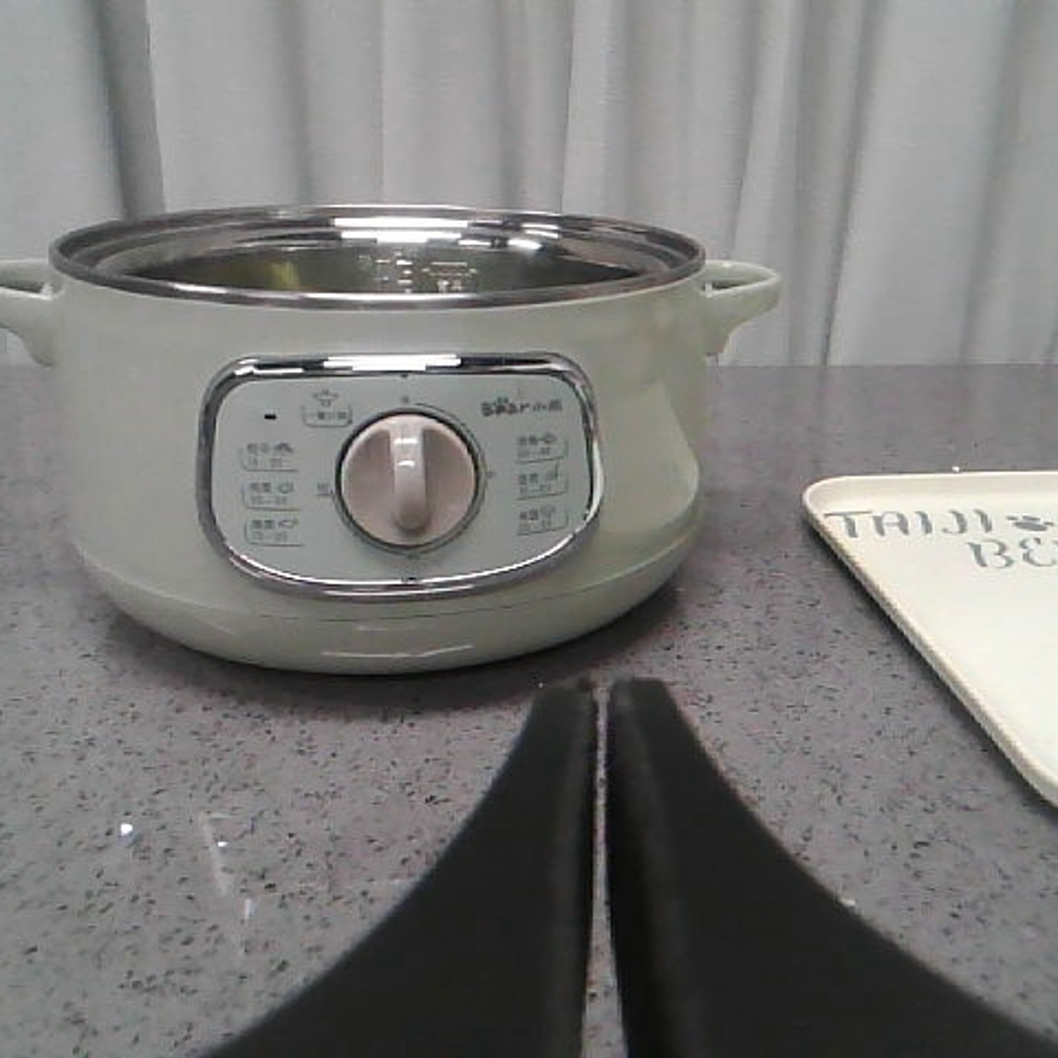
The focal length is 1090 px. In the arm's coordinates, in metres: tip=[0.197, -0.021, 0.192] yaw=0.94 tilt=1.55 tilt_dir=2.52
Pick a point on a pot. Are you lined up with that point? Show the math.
Pot: pixel (400, 452)
Going straight down, the gripper lands: below the picture
Error right in the picture ≈ -0.050 m
Error up in the picture ≈ 0.186 m
Picture right, in the arm's axes = (cos(yaw), sin(yaw)) = (cos(0.94), sin(0.94)) = (0.590, 0.808)
Picture up, in the arm's axes = (-sin(yaw), cos(yaw)) = (-0.808, 0.590)
Move = error right × picture right + error up × picture up = -0.050 × (0.590, 0.808) + 0.186 × (-0.808, 0.590) = (-0.180, 0.069) m
Target = tip + move = (0.197, -0.021) + (-0.180, 0.069) = (0.017, 0.048) m
Length of the move = √((-0.180)² + 0.069²) = 0.193 m
Lined up (within 0.02 m)? 0.193 ≥ 0.02, so no
